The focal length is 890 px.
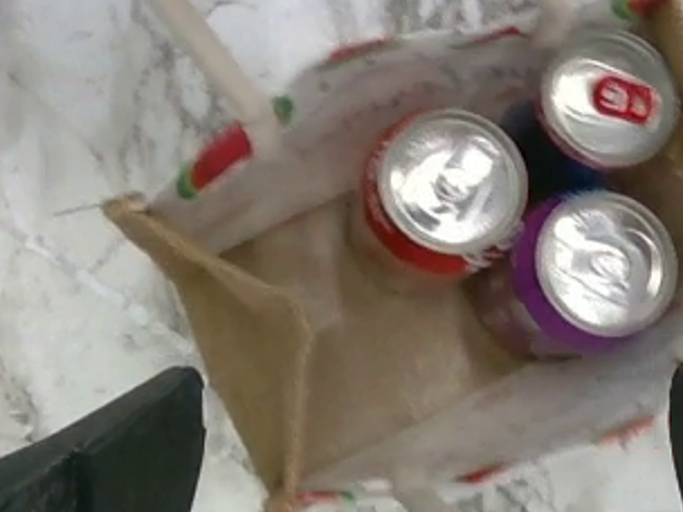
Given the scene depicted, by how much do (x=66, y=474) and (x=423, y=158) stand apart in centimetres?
23.9

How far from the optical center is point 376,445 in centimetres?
42.1

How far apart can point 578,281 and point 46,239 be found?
0.248 meters

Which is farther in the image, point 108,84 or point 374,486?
point 108,84

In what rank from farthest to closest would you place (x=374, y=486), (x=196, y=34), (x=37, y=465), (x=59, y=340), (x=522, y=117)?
1. (x=59, y=340)
2. (x=522, y=117)
3. (x=374, y=486)
4. (x=196, y=34)
5. (x=37, y=465)

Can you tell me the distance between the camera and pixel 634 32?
31.9 centimetres

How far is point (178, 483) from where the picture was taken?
138mm

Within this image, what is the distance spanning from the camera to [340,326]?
42.8cm

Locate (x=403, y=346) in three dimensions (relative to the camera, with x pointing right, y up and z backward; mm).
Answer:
(31, -44, -429)

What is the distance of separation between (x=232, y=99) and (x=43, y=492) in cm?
19.6

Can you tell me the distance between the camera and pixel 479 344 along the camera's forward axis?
432 millimetres

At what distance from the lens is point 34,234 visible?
43.2 cm

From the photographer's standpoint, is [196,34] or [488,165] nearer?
[196,34]

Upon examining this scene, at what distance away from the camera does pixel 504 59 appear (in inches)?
12.72

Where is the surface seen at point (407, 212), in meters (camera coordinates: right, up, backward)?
(0.025, 0.016, -0.324)

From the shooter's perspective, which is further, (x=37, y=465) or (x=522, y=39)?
(x=522, y=39)

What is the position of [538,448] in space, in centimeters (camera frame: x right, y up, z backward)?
(6.7, -6.6, -29.7)

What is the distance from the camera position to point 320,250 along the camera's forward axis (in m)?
0.434

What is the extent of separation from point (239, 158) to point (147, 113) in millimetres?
162

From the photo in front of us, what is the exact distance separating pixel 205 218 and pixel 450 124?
0.316ft

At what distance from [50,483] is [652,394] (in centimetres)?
25.1

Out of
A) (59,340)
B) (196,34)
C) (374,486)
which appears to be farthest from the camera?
(59,340)

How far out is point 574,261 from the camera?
0.324m
